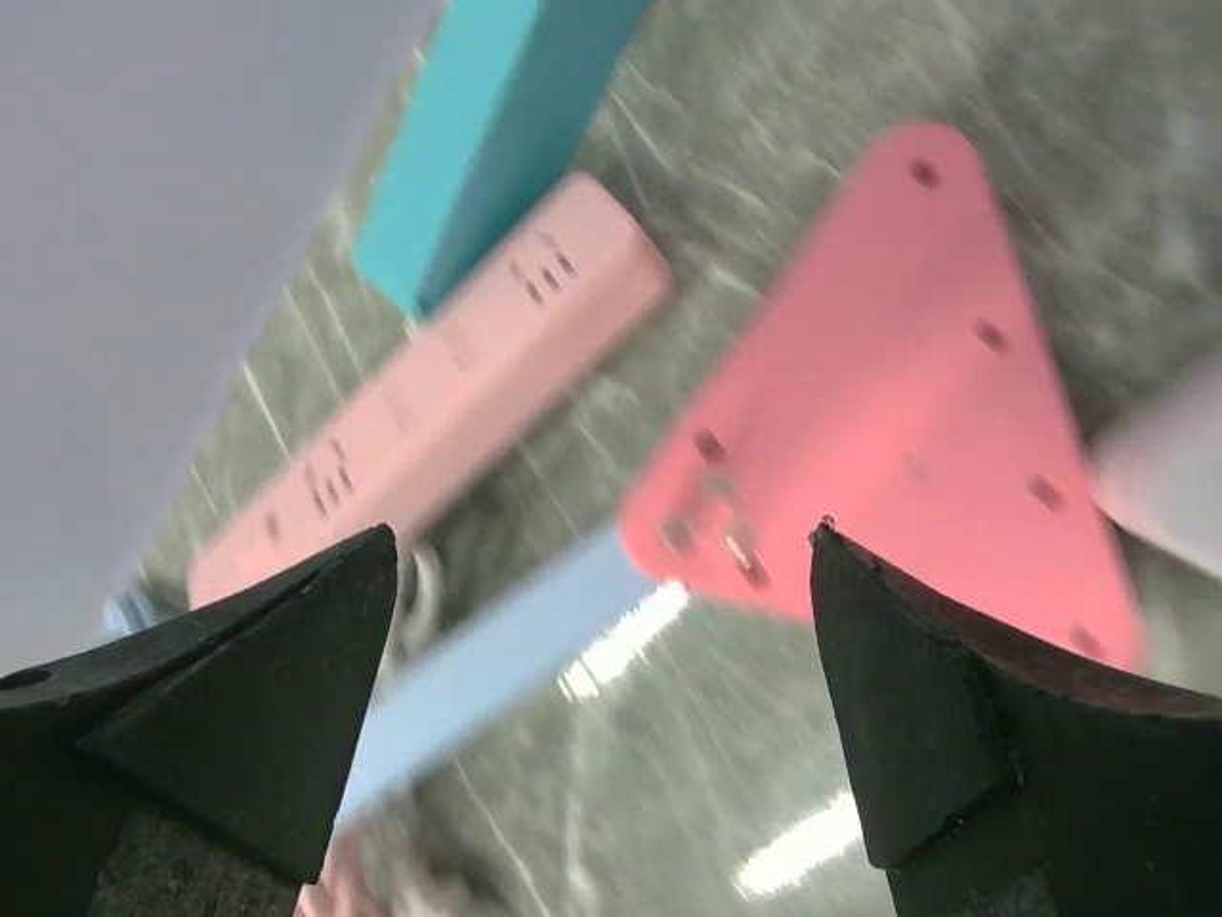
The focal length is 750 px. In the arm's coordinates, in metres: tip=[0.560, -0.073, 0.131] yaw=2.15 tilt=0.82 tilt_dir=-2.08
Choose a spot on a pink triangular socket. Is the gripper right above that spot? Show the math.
Pink triangular socket: pixel (888, 402)
Going straight down, the gripper lands at: (685, 501)
Offset right in the picture: about 0.044 m
Offset up in the picture: about 0.025 m
Picture right, in the arm's axes = (cos(yaw), sin(yaw)) = (cos(2.15), sin(2.15)) = (-0.547, 0.837)
Picture up, in the arm's axes = (-sin(yaw), cos(yaw)) = (-0.837, -0.547)
Move = offset right * picture right + offset up * picture up = 0.044 * (-0.547, 0.837) + 0.025 * (-0.837, -0.547) = (-0.045, 0.023) m
Goal = tip + move = (0.560, -0.073) + (-0.045, 0.023) = (0.515, -0.050) m
Length of the move = sqrt((-0.045)^2 + 0.023^2) = 0.051 m
Lined up (within 0.02 m)? 0.051 >= 0.02, so no
